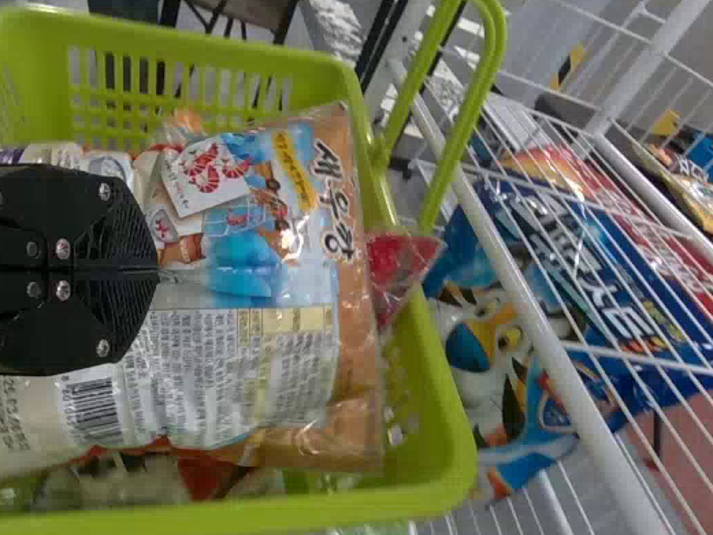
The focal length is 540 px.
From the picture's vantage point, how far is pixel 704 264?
0.456m

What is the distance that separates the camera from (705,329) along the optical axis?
41.3 centimetres

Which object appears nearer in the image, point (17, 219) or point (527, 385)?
point (17, 219)

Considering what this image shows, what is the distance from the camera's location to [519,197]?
0.499m

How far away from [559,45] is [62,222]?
8.391 feet

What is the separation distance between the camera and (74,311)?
12.9cm

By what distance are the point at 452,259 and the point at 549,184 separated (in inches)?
4.47

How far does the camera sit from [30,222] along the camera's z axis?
0.375ft

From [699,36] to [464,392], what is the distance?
5.967 feet

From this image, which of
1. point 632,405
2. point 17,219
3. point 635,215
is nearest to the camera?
point 17,219

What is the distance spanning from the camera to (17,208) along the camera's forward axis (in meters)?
0.110

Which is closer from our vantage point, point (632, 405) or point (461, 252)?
point (632, 405)

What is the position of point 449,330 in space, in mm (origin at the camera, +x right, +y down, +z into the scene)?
(86, 59, 506)

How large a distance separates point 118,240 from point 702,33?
6.896ft

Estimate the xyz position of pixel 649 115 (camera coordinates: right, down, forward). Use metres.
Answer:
(0.994, -0.518, 1.854)

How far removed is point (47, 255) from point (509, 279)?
0.737 feet

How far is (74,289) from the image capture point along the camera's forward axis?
0.129 meters

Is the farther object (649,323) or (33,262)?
(649,323)

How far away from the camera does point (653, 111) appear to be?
1843 millimetres

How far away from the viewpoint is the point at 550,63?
2.370 meters

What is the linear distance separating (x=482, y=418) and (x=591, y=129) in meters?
0.342

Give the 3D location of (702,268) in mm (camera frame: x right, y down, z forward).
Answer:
(283, 1, 449)

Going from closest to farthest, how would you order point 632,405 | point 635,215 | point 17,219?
point 17,219
point 632,405
point 635,215
